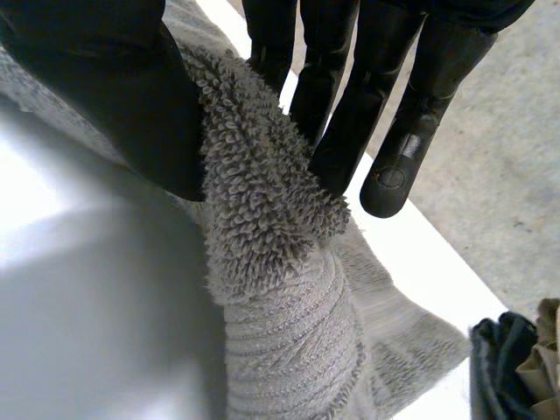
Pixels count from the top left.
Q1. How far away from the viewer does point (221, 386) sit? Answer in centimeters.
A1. 14.4 cm, roughly.

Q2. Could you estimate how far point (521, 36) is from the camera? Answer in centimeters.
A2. Close to 52.4 cm.

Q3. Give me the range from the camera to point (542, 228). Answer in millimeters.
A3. It's about 553 mm away.

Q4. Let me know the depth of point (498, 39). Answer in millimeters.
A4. It's roughly 537 mm from the lens.

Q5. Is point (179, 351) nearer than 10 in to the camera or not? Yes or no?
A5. Yes.

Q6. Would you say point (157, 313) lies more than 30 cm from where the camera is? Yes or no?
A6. No.

